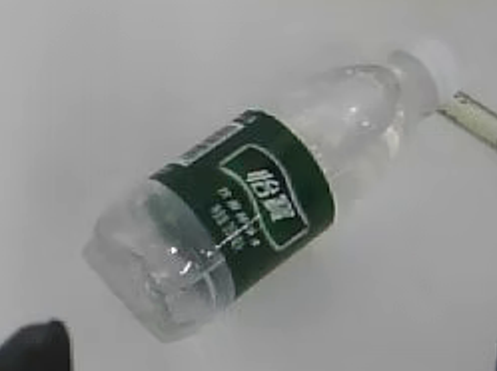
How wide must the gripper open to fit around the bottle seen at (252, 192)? Close to 5.5 cm.
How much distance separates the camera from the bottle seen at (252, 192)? The camera is 36.8 cm from the bottle seen at (252, 192).
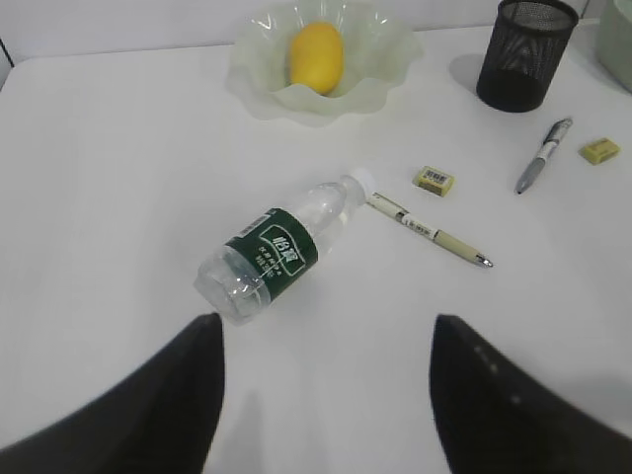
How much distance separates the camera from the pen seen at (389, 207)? The camera is 46.0 cm from the pen seen at (389, 207).
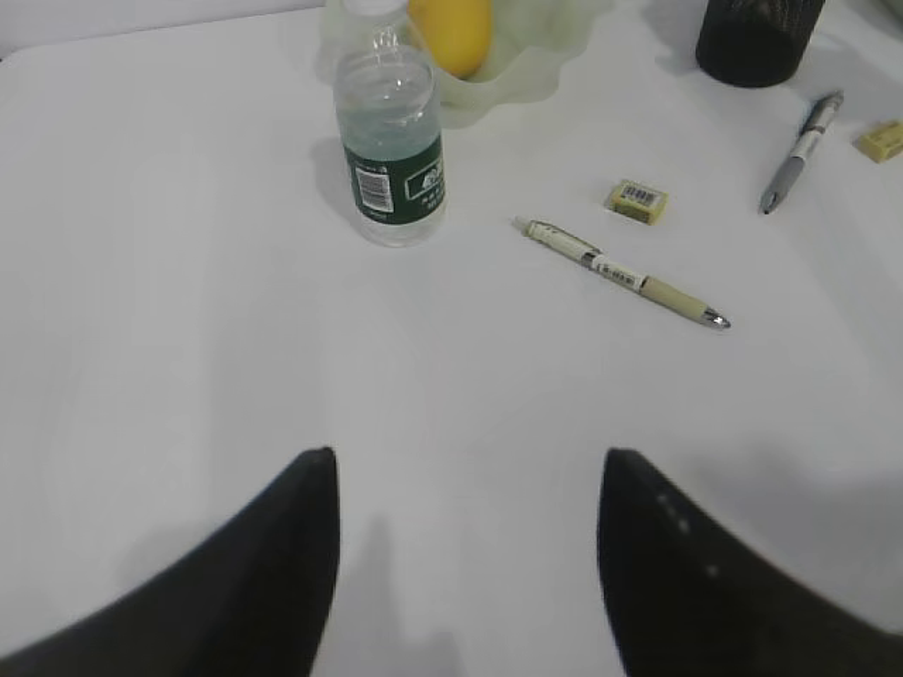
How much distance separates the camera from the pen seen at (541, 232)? The camera is 45.2 cm from the pen seen at (541, 232).
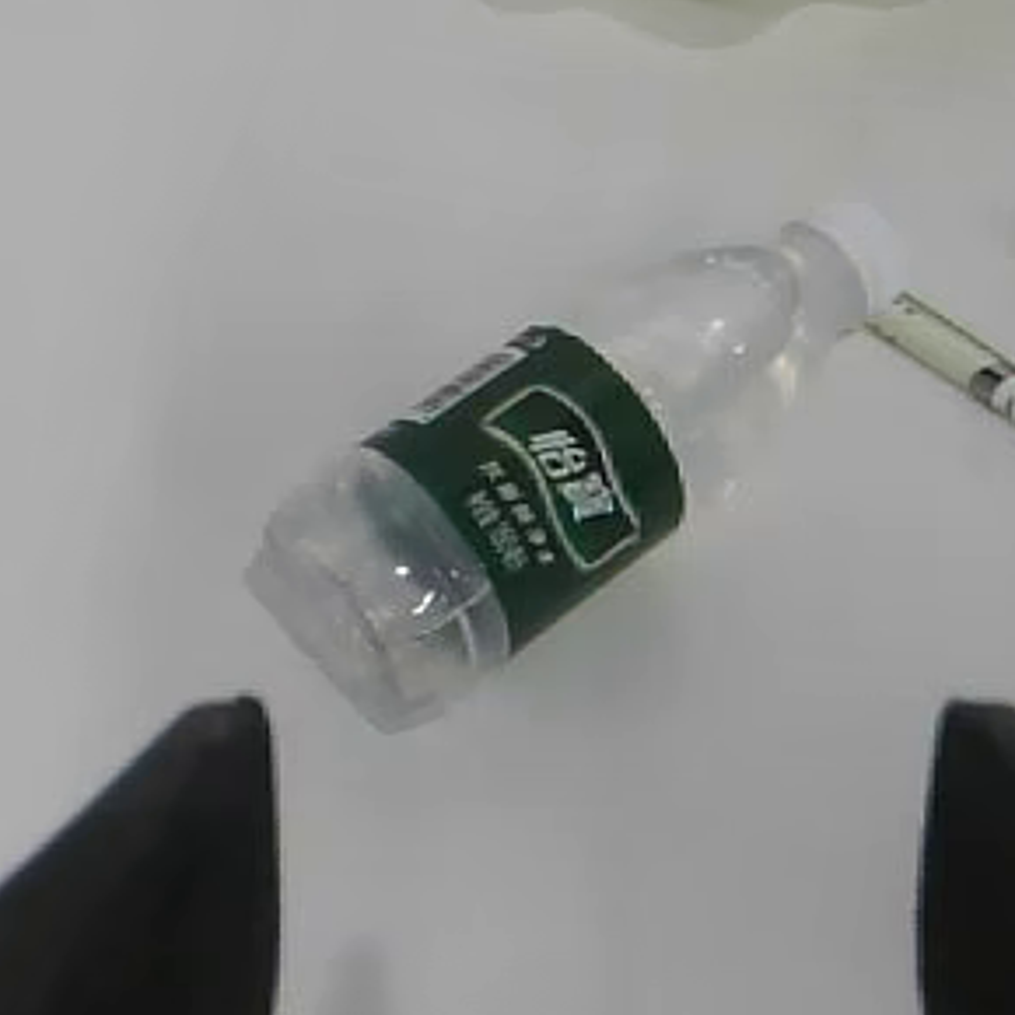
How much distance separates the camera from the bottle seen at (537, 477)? The camera is 36.8 cm from the bottle seen at (537, 477).
